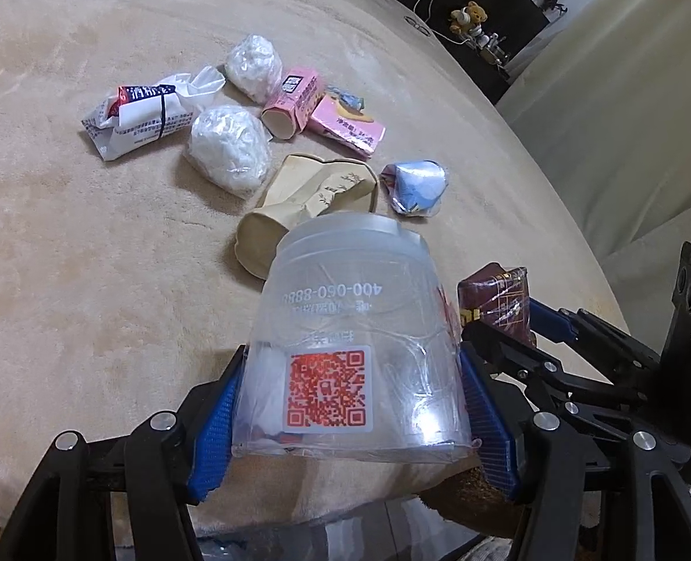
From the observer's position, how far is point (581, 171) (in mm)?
1325

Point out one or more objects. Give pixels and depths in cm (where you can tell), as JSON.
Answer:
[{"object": "white printed wrapper", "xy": [141, 119], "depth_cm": 16.5}, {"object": "clear plastic jar", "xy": [349, 339]}, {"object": "beige bed", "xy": [35, 235]}]

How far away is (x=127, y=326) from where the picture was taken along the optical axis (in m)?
0.15

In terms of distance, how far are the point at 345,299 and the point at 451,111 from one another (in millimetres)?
651

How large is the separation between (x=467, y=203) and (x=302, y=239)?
366 millimetres

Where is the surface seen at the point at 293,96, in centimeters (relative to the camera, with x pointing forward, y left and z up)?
(24.7, 4.1, 14.0)

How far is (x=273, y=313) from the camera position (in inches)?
3.93

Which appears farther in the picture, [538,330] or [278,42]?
[278,42]

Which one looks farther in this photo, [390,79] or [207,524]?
[390,79]

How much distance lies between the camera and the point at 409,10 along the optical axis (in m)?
1.45

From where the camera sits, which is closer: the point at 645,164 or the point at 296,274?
the point at 296,274

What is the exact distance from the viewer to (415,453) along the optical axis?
0.08 m

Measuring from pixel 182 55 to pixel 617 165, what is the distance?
1.62 metres

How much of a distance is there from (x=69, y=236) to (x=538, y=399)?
241mm

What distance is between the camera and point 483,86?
5.927 feet

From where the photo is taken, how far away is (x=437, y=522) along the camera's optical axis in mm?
702

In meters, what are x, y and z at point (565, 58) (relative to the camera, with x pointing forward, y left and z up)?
(1.442, -1.227, 1.230)

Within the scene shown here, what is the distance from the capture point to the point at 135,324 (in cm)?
15.2
